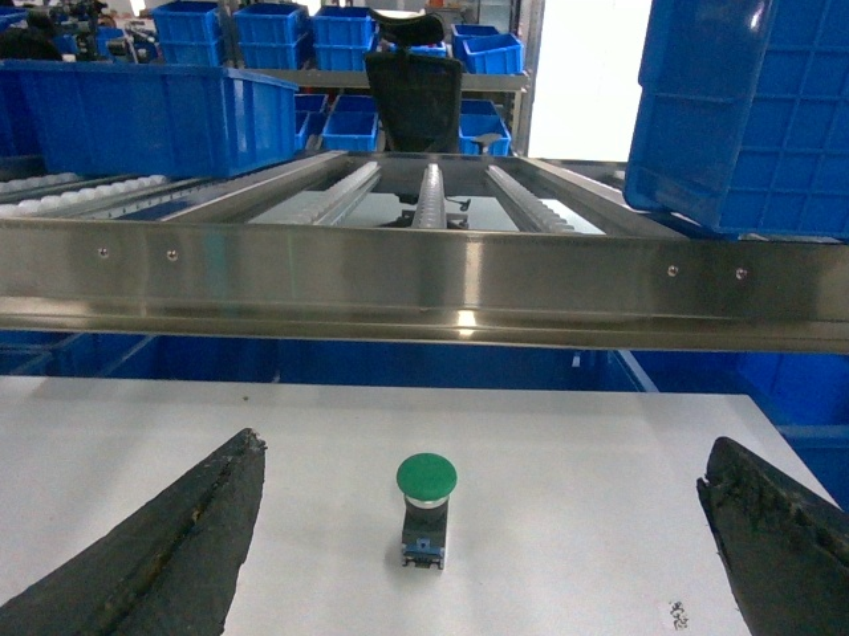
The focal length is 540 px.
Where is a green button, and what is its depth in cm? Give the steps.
Location: (426, 476)
Opposite edges: (397, 477), (457, 477)
Size in pixels = 457 - 397 = 60 px
Real size ≈ 3.8 cm
Distance = focal length × real size / size in pixels = 540 × 3.8 / 60 = 34.2 cm
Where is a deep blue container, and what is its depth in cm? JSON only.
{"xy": [108, 118], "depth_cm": 88.1}
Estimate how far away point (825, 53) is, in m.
0.351
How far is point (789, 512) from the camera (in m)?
0.079
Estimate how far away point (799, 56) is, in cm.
35.3
